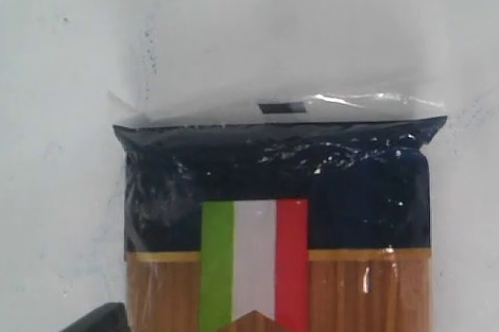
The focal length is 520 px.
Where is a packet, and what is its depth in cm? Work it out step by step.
Location: (277, 289)
Opposite edges: (127, 287), (429, 287)
Span in the image = 429 - 127 = 302 px
True span ~ 8.6 cm
Distance from the camera = focal length * true span / span in the image = 520 * 8.6 / 302 = 14.8 cm
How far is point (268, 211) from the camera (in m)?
0.14
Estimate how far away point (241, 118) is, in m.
0.17
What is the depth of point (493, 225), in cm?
15.4
